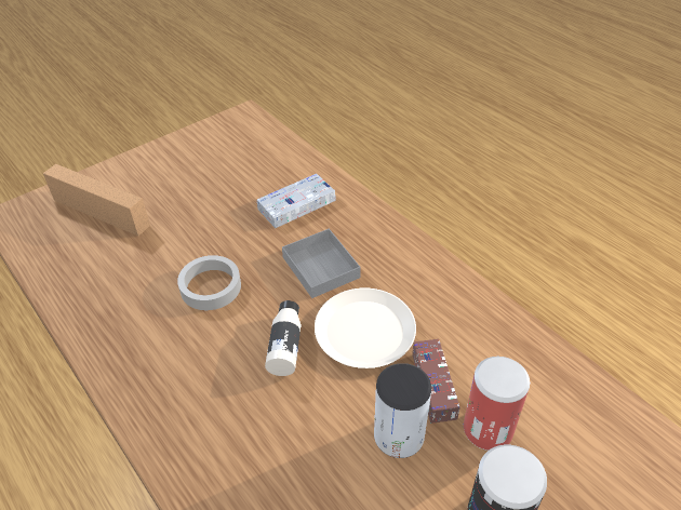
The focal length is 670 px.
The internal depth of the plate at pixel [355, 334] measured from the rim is 0.010 m.
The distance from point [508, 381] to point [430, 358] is 0.154 m.
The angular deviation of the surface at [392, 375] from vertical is 90°.
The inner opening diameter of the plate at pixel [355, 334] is 0.148 m.
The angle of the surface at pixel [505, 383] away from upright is 90°.
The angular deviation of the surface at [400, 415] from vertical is 1°.
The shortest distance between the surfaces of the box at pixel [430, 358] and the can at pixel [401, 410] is 0.014 m.
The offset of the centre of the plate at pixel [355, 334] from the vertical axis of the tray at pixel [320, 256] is 0.151 m.
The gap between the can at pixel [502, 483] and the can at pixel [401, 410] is 0.086 m.
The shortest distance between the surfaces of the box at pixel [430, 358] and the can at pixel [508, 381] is 0.008 m.
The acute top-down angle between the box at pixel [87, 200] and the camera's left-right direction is 29°.
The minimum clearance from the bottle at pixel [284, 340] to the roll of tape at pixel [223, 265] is 0.082 m.
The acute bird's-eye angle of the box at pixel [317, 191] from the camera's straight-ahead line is 56°.
